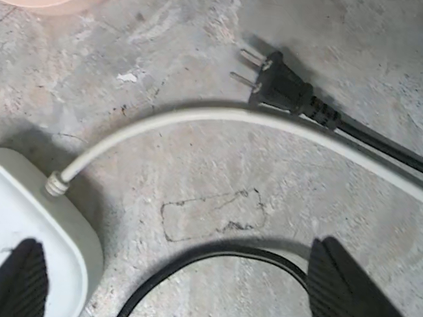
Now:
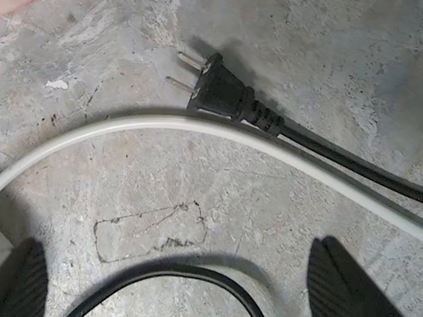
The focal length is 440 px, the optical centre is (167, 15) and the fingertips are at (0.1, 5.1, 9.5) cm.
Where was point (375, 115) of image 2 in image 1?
out of view
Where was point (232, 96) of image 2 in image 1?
[291, 91]
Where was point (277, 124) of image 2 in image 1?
[334, 119]
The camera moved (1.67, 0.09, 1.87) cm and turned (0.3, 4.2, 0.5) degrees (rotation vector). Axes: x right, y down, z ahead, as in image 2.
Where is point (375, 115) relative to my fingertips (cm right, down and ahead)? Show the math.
Match in image 1: out of view, so can't triangulate
Estimated depth ≈ 22.0 cm
Right of the camera ≈ 10.4 cm
Down from the camera ≈ 4.7 cm
From the fingertips = (right, down, depth) - fingertips = (10.4, 4.7, 22.0) - (0.1, 5.1, 9.5) = (10.3, -0.4, 12.5) cm
Would the fingertips close on that exact spot? no
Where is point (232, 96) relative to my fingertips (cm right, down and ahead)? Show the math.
Match in image 1: (291, 91)
Lens distortion: small
With the camera's turn undone = (291, 91) rotated by (-0.3, -4.2, -0.5) degrees = (258, 91)
Shift in x = 258 - 232 = 26 px
Pixels from centre = 258 - 167 = 91 px
Depth = (focal length · move right - pixels from centre · move ahead) / shift = (440 · 1.67 - 91 · 1.87) / 26 = (734.8 - 170.17) / 26 = 564.63 / 26 = 21.7 cm
Right of the camera ≈ 3.2 cm
Down from the camera ≈ 3.7 cm
From the fingertips = (right, down, depth) - fingertips = (3.2, 3.7, 21.7) - (0.1, 5.1, 9.5) = (3.1, -1.4, 12.2) cm
Would the fingertips close on that exact spot? no
